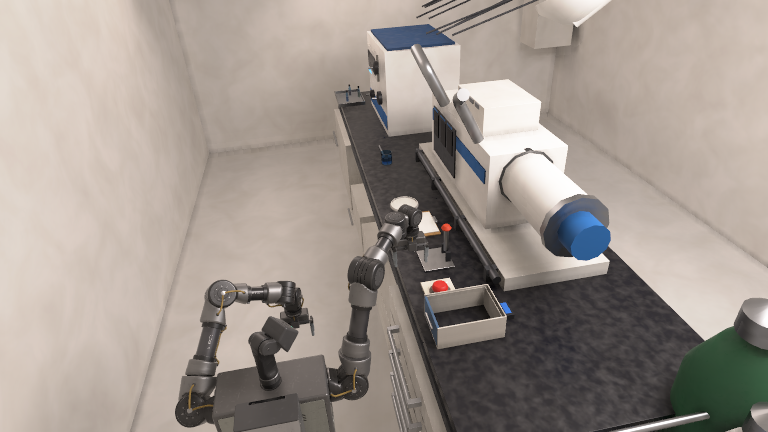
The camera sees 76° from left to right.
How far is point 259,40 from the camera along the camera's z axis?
5.533 m

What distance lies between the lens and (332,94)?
236.35 inches

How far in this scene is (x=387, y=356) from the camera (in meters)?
3.157

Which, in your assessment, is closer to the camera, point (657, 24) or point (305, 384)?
point (305, 384)

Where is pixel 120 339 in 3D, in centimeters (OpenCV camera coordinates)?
(-152.6, 71.5, 283.5)

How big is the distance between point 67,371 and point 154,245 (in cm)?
150.4

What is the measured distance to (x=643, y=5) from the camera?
4.598 metres

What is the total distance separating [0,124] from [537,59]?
5769 mm

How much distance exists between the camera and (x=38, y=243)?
2.155 m

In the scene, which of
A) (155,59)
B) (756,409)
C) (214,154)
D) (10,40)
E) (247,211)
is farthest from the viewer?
(214,154)

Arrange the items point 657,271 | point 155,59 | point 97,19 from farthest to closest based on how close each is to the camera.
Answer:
point 155,59 > point 657,271 > point 97,19

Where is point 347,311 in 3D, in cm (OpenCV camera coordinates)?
(-26.4, 69.0, 353.6)

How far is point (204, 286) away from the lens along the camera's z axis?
386.6cm

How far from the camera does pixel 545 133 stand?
2.651 metres

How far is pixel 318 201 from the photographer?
4924 mm

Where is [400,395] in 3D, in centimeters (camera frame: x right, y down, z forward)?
(7.7, 83.8, 228.7)

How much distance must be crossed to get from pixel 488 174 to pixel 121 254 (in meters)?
2.260

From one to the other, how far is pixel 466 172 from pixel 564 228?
891 mm

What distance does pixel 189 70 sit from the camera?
5.557 m

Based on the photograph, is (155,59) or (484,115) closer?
(484,115)

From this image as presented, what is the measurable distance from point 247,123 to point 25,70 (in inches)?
148.37

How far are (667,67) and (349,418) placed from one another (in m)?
4.050
